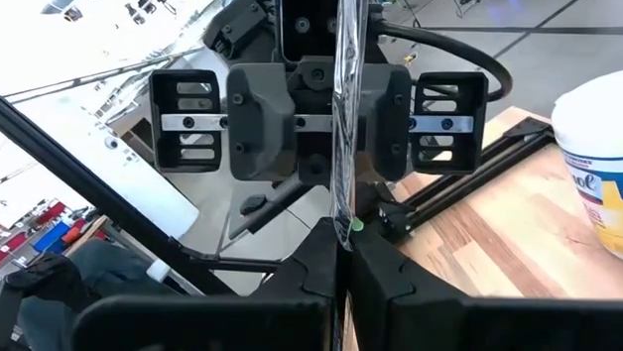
The 3D distance between the point at (110, 111) and the point at (189, 64) comes to 1.22m.
In terms of distance to the camera, between the point at (171, 62) and the point at (505, 64) the larger belongs to the point at (171, 62).
The z-distance from the camera to the point at (13, 246) is 3.78m.
From the camera's viewpoint, the closer of the point at (578, 72) and the point at (110, 111) is the point at (578, 72).
Comparing the point at (189, 64) with the point at (555, 43), the object at greater depth is the point at (189, 64).
